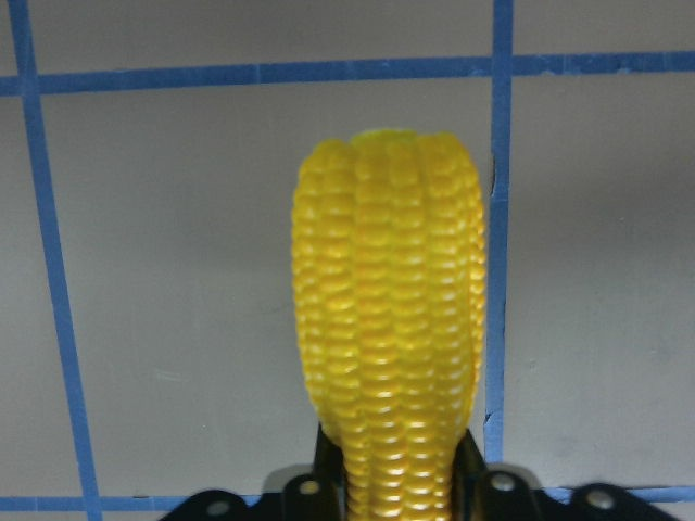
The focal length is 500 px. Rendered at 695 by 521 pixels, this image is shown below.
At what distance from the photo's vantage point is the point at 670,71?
248mm

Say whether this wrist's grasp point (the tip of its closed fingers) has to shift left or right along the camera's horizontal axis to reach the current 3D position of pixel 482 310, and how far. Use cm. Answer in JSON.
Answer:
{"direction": "right", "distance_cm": 2.3}

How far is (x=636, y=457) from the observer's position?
0.288 meters

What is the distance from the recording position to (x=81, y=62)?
250 mm

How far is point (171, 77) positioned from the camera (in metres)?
0.251

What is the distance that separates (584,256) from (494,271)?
0.157ft

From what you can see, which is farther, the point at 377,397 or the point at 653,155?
the point at 653,155

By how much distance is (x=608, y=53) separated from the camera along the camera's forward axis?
247 mm

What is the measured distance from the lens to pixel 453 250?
0.122 meters

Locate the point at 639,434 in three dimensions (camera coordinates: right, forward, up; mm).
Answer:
(164, 286, -100)

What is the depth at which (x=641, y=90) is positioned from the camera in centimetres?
25.0

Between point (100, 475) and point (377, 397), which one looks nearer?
point (377, 397)

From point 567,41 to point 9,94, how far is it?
0.280 meters

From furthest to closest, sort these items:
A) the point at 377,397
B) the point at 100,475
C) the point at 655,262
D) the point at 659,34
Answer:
the point at 100,475 → the point at 655,262 → the point at 659,34 → the point at 377,397

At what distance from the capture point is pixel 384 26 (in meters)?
0.246

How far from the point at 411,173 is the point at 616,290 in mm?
200

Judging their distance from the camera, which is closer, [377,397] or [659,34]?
[377,397]

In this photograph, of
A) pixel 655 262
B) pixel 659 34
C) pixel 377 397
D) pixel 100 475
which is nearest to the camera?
pixel 377 397

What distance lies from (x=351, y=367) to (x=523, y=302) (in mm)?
174

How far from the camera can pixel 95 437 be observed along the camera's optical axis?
0.949ft

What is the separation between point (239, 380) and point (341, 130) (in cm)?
14.8

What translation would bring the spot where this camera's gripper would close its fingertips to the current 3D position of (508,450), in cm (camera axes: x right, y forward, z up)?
(7.8, 12.8, -5.2)

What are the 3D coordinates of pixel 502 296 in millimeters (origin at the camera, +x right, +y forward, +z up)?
(81, 271, -20)

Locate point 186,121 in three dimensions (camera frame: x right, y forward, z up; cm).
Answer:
(-8.4, 25.5, 7.0)

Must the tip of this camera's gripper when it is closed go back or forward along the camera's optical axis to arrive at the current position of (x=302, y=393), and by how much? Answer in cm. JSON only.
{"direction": "forward", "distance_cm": 12.2}

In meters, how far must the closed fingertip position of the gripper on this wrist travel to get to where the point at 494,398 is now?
0.141

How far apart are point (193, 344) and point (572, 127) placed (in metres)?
0.231
